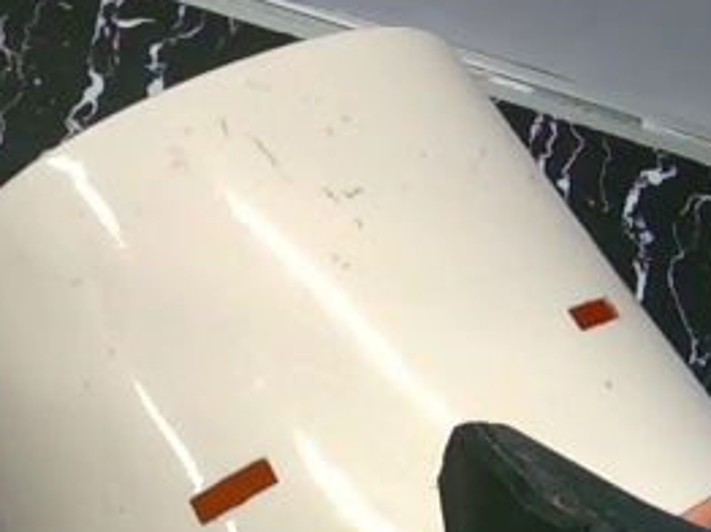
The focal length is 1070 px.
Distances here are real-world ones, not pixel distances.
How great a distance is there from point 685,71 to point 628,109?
37 millimetres

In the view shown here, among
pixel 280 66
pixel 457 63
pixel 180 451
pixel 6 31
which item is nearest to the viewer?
pixel 180 451

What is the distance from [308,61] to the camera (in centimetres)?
31.0

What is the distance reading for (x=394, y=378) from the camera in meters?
0.27

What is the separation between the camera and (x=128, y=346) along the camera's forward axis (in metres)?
0.27

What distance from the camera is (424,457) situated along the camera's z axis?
10.32 inches

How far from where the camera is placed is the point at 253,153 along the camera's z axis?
0.29 meters

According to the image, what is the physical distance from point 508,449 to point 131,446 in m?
0.16

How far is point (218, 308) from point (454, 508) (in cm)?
13.7

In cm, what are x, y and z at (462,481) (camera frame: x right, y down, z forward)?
(1.4, 2.8, 14.3)

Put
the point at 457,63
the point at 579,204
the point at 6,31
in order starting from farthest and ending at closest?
the point at 579,204 > the point at 6,31 > the point at 457,63

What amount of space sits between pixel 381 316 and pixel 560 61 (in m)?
0.42

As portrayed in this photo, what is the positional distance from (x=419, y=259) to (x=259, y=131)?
2.18 inches

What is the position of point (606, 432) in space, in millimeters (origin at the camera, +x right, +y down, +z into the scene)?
(62, 42, 280)

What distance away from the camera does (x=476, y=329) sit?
11.10 inches

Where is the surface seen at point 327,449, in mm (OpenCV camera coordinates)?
(-7, 45, 260)

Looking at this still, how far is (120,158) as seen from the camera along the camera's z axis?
0.940ft

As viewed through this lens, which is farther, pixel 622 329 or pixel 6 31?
pixel 6 31

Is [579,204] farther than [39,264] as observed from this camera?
Yes

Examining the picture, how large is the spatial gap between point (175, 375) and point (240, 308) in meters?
0.02

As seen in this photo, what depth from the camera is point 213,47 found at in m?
0.61

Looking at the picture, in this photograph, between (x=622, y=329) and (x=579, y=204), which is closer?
(x=622, y=329)

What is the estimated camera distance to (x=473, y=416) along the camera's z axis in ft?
0.89
